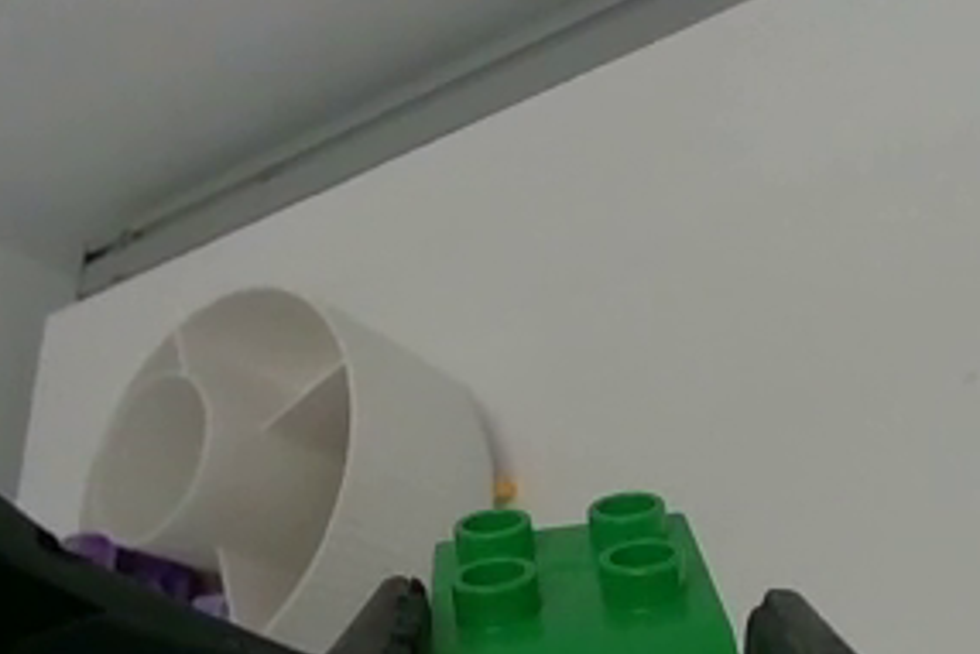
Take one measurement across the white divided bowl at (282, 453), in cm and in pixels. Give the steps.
Real size ≈ 9.6 cm
Opposite edges: (222, 579), (375, 335)
Apparent size = √((375 − 222)² + (579 − 335)²) = 288 px
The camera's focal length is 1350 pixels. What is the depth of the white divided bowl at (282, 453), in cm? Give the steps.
Depth = focal length × real size ÷ apparent size = 1350 × 9.6 ÷ 288 = 45.0 cm
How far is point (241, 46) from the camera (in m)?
0.662
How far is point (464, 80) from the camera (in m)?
0.643
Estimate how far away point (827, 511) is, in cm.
43.2
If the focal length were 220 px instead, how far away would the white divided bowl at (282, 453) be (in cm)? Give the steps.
Depth = focal length × real size ÷ apparent size = 220 × 9.6 ÷ 288 = 7.3 cm
